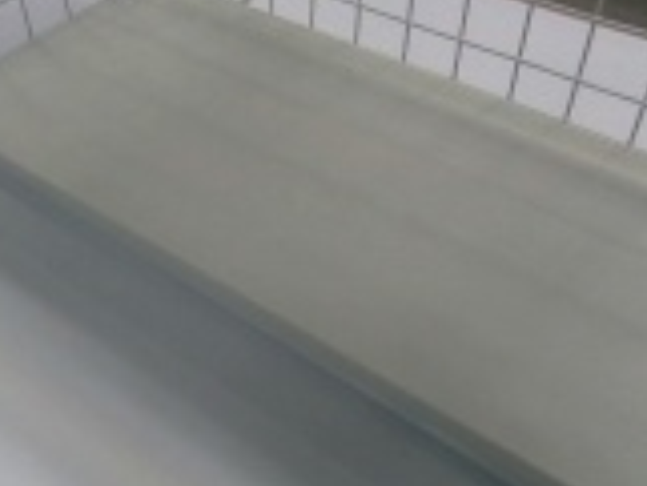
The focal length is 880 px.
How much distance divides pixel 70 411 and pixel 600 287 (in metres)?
0.18

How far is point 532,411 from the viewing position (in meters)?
0.26

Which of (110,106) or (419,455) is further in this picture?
(110,106)

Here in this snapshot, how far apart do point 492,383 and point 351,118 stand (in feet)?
0.46

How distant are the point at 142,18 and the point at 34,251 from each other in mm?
152

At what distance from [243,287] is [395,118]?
11.1 centimetres

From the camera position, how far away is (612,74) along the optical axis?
42.1cm

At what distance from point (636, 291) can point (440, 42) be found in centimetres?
18.0

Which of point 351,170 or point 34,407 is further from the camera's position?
point 351,170

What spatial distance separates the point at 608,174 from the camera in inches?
13.57

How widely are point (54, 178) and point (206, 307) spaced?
8.5 cm

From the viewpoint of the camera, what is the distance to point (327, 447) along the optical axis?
0.880 feet

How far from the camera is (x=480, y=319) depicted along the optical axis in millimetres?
289

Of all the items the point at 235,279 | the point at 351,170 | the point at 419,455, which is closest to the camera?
the point at 419,455

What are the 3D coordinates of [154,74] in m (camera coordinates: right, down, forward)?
(-0.076, -0.075, 0.394)

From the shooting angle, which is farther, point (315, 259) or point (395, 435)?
point (315, 259)

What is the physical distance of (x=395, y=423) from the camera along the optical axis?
27.6 cm

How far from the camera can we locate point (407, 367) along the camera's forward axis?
274mm

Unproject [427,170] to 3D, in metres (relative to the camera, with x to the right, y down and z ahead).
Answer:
(0.038, -0.027, 0.344)

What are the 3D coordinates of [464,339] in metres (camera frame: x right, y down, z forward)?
(0.043, 0.031, 0.284)

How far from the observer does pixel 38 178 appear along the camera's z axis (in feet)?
1.11

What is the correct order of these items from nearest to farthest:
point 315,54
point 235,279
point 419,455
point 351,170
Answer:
point 419,455 → point 235,279 → point 351,170 → point 315,54

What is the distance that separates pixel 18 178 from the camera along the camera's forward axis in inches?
13.65
